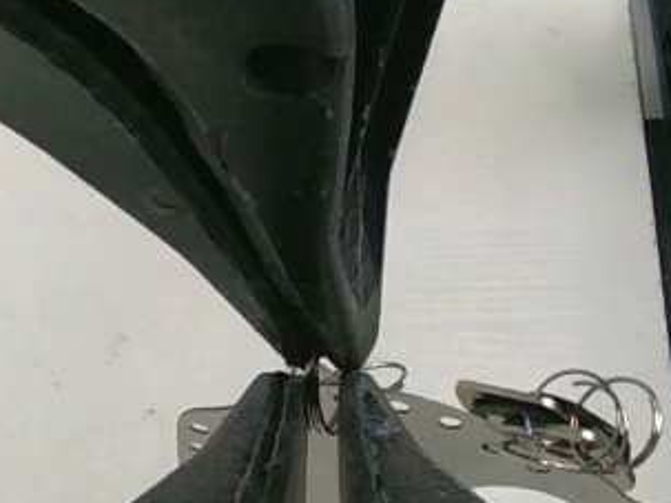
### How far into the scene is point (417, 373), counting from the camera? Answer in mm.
394

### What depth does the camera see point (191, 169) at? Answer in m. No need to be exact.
0.10

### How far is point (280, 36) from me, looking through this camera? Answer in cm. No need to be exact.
7

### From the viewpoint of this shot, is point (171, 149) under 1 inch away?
no

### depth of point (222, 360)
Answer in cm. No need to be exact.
41

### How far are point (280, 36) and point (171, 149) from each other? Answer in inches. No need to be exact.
1

